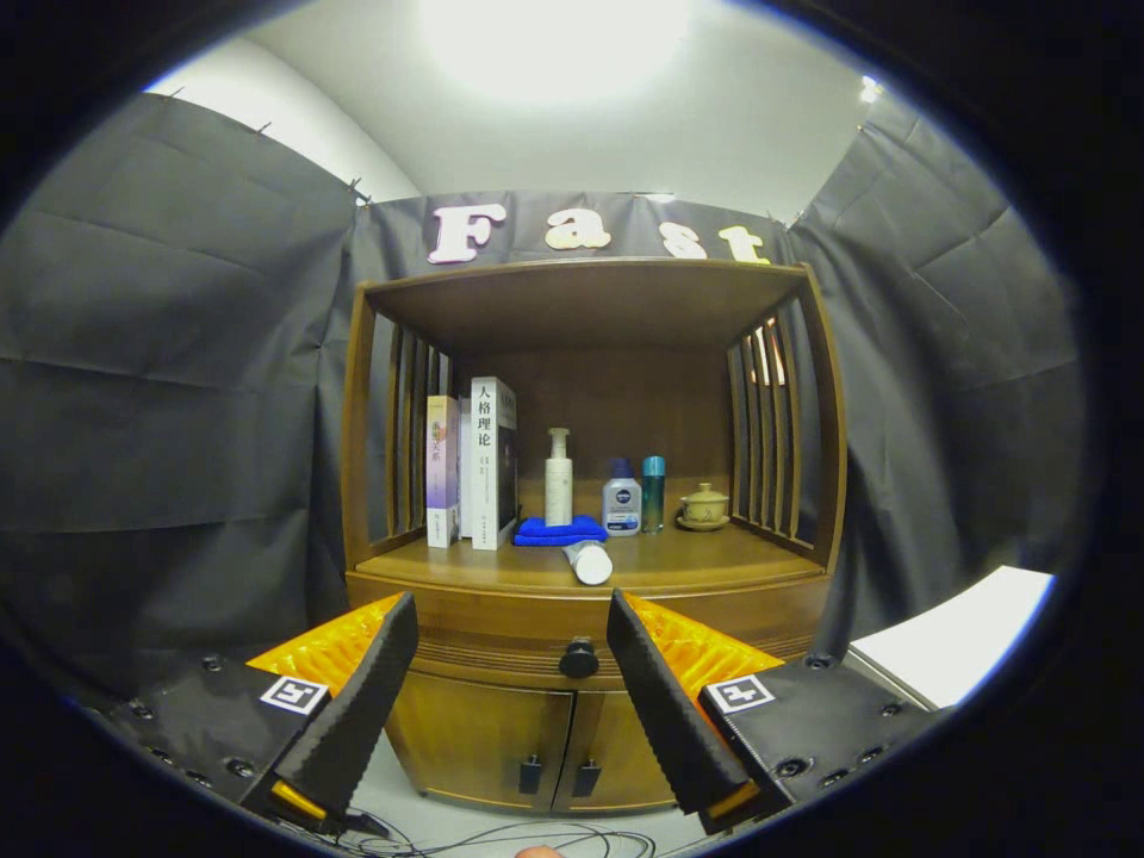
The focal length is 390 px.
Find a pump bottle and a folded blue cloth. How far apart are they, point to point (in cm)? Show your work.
Pump bottle: pixel (559, 477), depth: about 60.7 cm
Folded blue cloth: pixel (559, 532), depth: about 53.9 cm
Gap in the image plane: about 8.4 cm
Depth gap = 60.7 - 53.9 = 6.8 cm
Straight-line distance = sqrt(gap in the image plane^2 + depth gap^2) = sqrt(8.4^2 + 6.8^2) = 10.8 cm
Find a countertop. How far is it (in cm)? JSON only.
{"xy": [702, 554], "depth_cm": 43.7}
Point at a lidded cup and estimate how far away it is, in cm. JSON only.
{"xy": [704, 504], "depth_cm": 56.7}
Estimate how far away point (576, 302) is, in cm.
49.1
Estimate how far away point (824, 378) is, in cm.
32.9
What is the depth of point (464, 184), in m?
1.534
